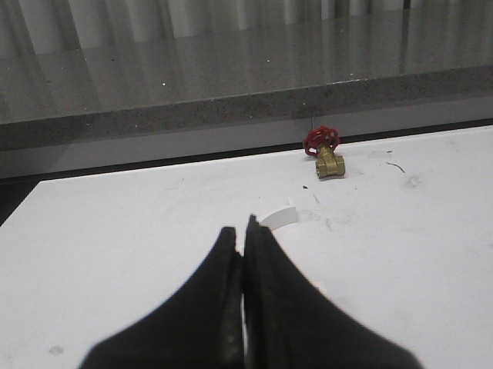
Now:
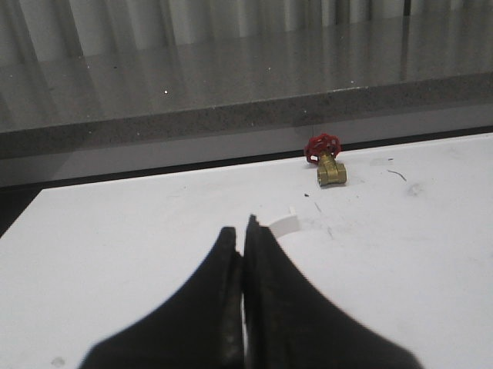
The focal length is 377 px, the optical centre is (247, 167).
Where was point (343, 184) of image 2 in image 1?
[342, 177]
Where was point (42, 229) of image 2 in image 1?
[40, 221]
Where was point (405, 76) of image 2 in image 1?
[405, 69]
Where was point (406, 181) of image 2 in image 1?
[405, 173]
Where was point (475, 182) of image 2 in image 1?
[474, 174]
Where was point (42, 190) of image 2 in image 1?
[40, 182]
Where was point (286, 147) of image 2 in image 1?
[284, 140]
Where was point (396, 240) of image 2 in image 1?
[394, 231]
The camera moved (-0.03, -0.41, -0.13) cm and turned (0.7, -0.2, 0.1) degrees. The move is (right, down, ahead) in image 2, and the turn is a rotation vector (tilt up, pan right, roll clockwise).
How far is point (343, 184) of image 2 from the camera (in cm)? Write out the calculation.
Match in image 1: (342, 177)
Lens distortion: small
Corrected for the turn = (342, 177) rotated by (-0.7, 0.2, -0.1) degrees = (343, 181)
Disparity in y = 181 − 184 = -3 px, too small to triangulate
Depth by eye ≈ 49.3 cm
